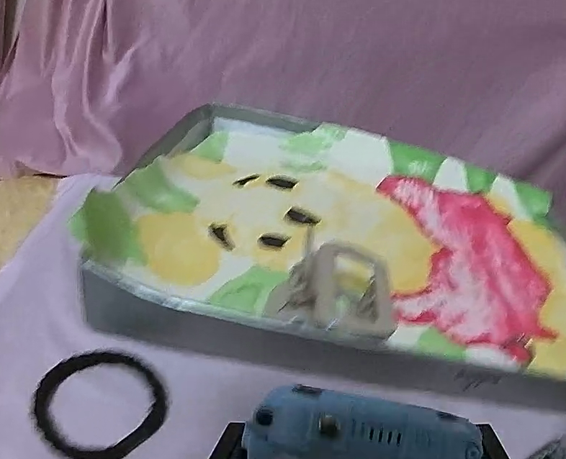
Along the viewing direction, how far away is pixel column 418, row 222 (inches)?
It's about 13.5 inches away.

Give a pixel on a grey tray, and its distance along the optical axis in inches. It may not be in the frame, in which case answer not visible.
column 223, row 331, 6.9 inches

